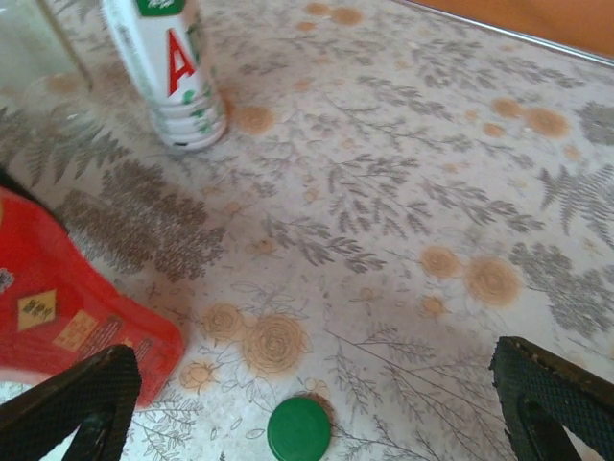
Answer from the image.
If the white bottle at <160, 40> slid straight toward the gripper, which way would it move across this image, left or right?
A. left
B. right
B
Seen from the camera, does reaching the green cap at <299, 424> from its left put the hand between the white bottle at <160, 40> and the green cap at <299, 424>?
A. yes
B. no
A
